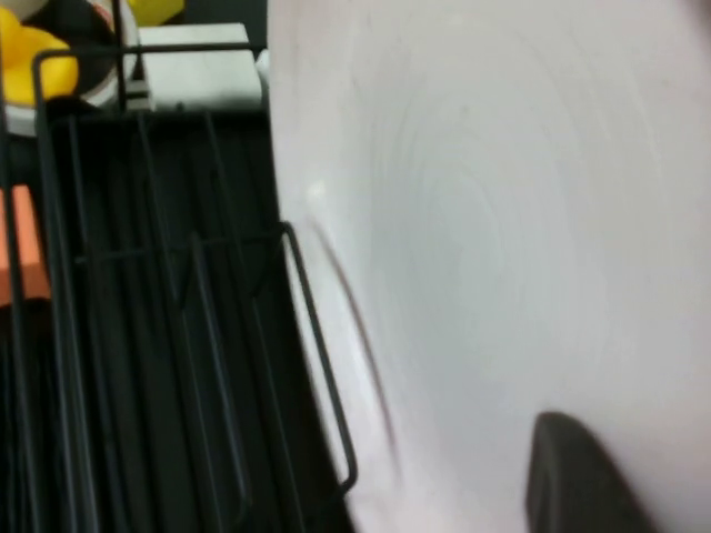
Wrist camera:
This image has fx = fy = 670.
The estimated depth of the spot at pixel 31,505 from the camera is 24.3cm.
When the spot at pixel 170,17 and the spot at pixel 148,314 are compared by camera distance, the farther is the spot at pixel 170,17.
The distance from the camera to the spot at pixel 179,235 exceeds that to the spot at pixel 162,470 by 4.0cm.
